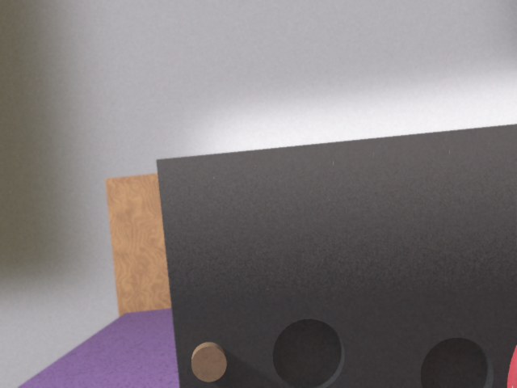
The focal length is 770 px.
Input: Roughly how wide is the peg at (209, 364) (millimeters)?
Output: 15
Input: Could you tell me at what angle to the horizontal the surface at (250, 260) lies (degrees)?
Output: 90
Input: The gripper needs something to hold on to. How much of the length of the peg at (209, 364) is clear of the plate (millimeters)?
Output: 12
